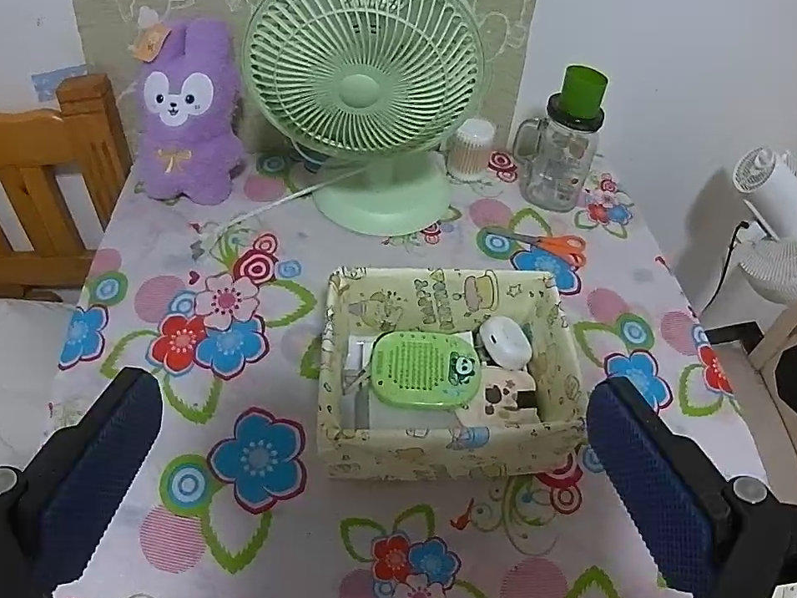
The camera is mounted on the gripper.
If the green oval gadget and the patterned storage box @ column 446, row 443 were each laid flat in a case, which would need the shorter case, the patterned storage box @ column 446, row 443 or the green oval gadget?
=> The green oval gadget.
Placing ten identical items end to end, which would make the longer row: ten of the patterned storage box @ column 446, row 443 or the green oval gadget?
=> The patterned storage box.
